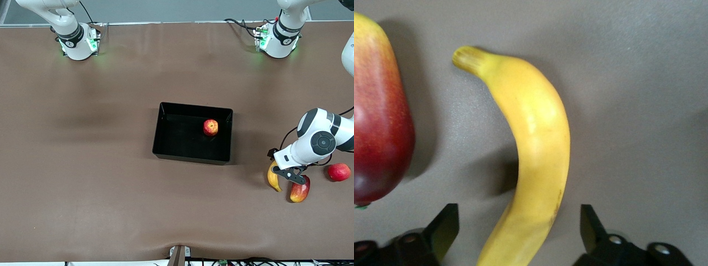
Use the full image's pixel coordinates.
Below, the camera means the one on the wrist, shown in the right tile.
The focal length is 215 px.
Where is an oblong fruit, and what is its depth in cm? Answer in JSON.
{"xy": [379, 110], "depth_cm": 12.6}
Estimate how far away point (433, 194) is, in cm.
18.3
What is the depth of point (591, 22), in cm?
15.1
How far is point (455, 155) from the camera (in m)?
0.175
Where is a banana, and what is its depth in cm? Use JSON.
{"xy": [536, 144], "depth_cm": 13.3}
